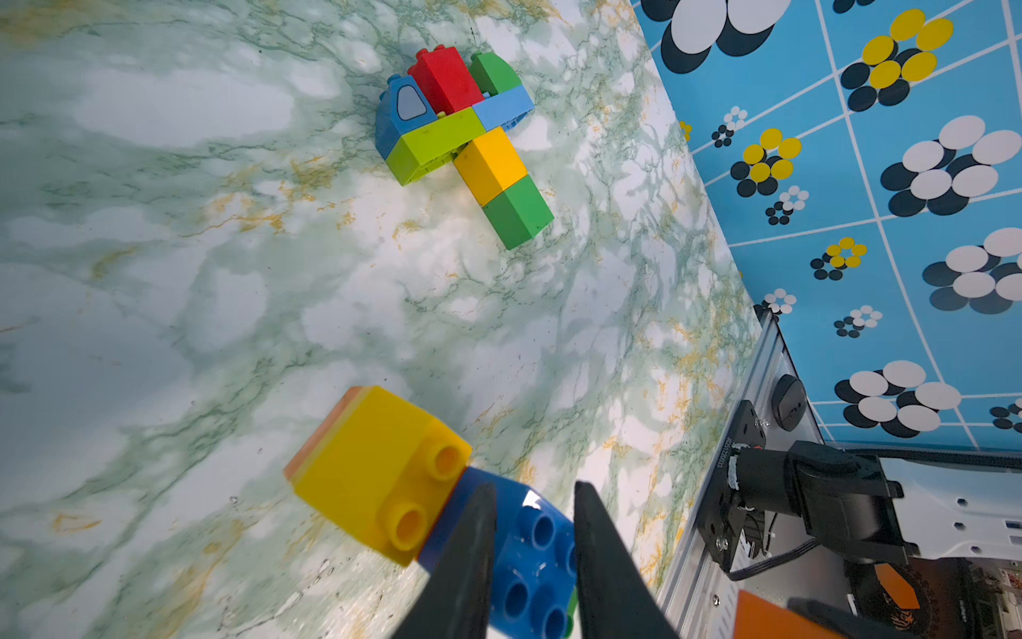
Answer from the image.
So how far is the yellow brick near (491,167) from the blue brick near (399,103)? Round it. Write numbers in words. Seven centimetres.
Would you mind estimating how wide the yellow brick near (491,167) is? Round it. Write numbers in words. Four centimetres.
Work out which of the yellow brick near (491,167) and the blue brick near (399,103) is closer to the camera. The blue brick.
